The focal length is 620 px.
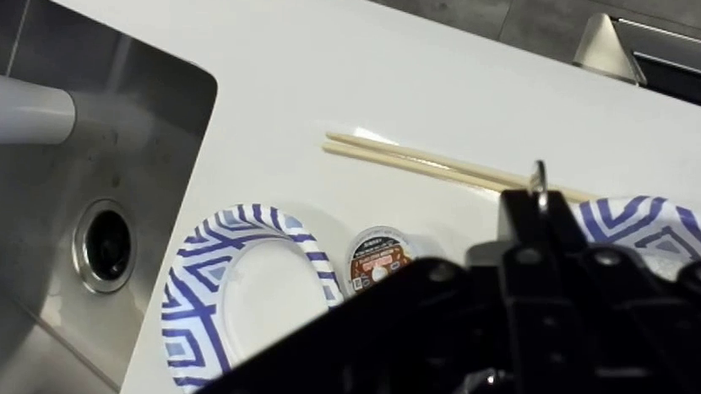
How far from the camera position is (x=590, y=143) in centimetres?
31.9

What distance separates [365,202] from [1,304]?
703mm

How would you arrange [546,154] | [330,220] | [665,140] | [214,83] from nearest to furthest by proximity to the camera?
[665,140], [546,154], [330,220], [214,83]

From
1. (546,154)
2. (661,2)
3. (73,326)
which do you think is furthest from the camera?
(661,2)

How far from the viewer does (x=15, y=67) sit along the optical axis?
0.865 metres

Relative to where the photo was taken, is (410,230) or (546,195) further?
(410,230)

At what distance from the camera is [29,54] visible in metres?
0.847

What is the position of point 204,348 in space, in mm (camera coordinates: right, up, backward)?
(-99, -105, -447)

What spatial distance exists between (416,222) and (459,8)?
1.081 metres

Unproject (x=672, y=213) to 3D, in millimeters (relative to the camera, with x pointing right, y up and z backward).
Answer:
(143, -8, -263)

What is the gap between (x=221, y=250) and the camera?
0.438 m

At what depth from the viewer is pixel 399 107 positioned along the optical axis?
38.6cm

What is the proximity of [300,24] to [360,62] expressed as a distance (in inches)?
2.37

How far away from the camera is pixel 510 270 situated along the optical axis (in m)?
0.121

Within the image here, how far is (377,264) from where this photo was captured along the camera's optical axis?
336 mm

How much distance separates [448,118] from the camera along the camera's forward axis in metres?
0.367

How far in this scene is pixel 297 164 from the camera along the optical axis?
43.0cm

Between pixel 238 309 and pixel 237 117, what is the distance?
0.138m

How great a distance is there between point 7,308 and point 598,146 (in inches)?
33.05

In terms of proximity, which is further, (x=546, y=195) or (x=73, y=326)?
(x=73, y=326)

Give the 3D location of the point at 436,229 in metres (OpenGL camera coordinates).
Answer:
(0.052, -0.020, -0.370)

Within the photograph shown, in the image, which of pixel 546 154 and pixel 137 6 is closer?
pixel 546 154

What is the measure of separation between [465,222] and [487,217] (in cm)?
1.4
